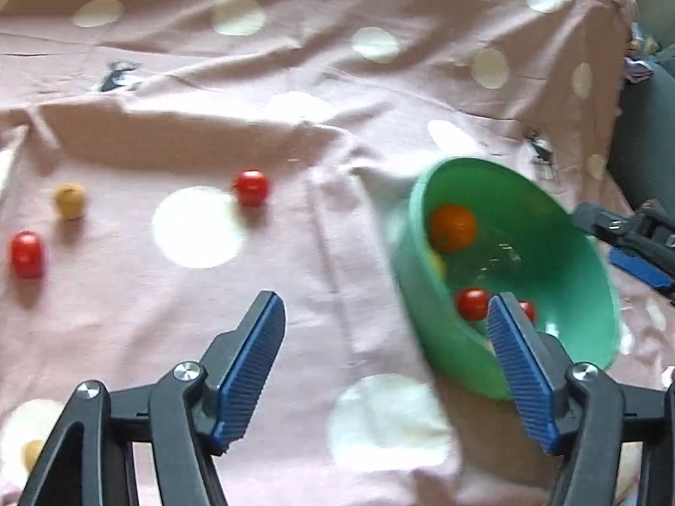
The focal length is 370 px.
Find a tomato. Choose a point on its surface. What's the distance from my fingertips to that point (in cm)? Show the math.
Where the fingertips would meet: at (390, 300), depth ≈ 13.1 cm
Tomato: at (250, 186), depth ≈ 26.0 cm
Ahead = object depth - fingertip depth = 26.0 - 13.1 = 12.9 cm
Right of the fingertips ≈ -10.3 cm
Down from the fingertips ≈ -4.7 cm
Straight-line distance = √(ahead² + right² + down²) = √(12.9² + (-10.3)² + (-4.7)²) = 17.2 cm
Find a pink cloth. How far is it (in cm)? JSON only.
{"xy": [307, 44], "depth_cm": 43.1}
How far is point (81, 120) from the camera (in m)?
0.21
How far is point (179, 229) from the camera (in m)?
0.23
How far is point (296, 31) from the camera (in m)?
0.43
